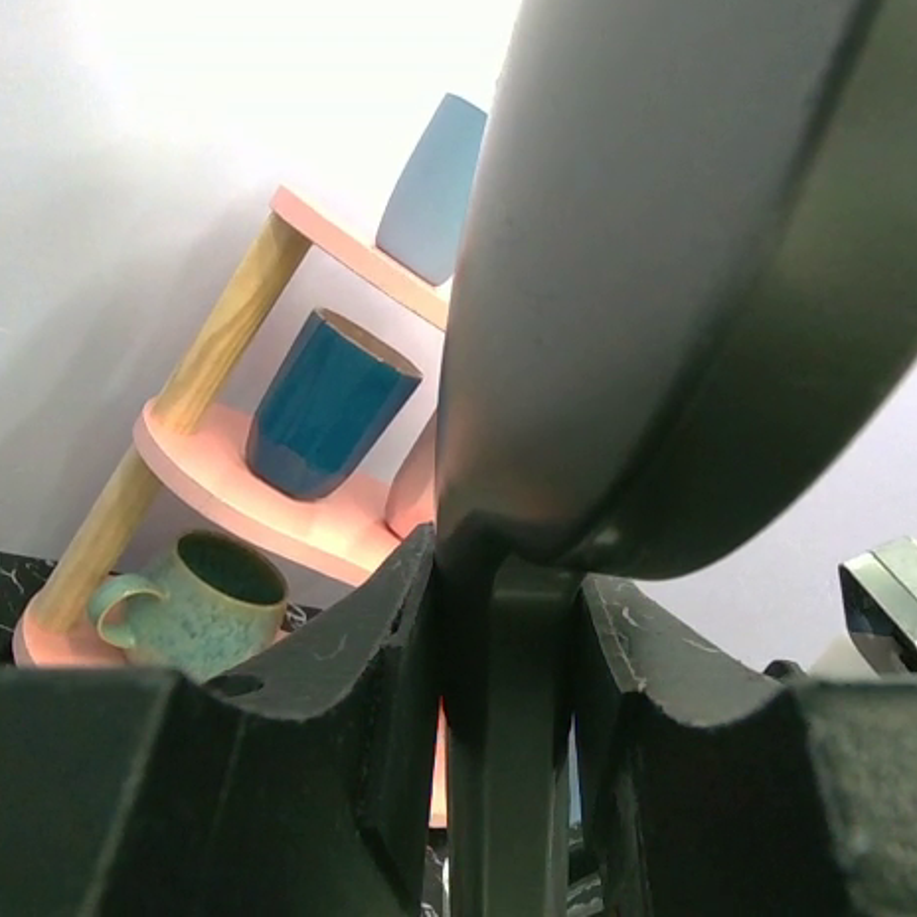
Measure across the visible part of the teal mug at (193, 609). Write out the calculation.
Actual span ≈ 11.8 cm
Opposite edges: (122, 651), (271, 565)
Apparent span = √((271 - 122)² + (651 - 565)²) = 172 px
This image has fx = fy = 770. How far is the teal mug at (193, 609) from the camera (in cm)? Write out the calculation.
Depth = focal length × actual span / apparent span = 770 × 11.8 / 172 = 52.8 cm
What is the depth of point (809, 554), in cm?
93.7
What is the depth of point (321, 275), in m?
0.634
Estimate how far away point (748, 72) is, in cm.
5.9
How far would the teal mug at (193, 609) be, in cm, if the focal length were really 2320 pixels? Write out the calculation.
Depth = focal length × actual span / apparent span = 2320 × 11.8 / 172 = 159.2 cm
